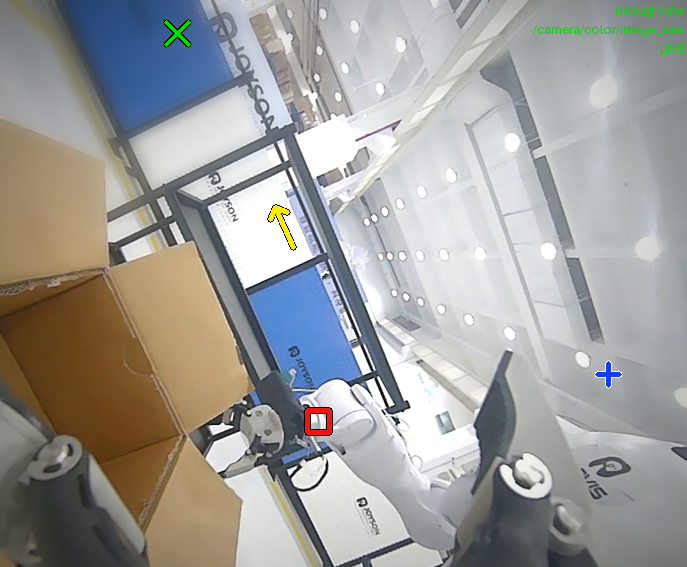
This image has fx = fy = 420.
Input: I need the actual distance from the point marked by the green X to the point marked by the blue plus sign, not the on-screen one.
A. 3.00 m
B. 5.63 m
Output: B.
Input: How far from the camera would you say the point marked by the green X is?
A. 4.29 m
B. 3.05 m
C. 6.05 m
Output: B.
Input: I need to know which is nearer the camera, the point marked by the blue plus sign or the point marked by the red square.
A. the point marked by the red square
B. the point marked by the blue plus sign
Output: A.
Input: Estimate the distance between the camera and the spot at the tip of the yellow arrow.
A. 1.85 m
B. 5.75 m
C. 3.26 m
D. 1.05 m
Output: C.
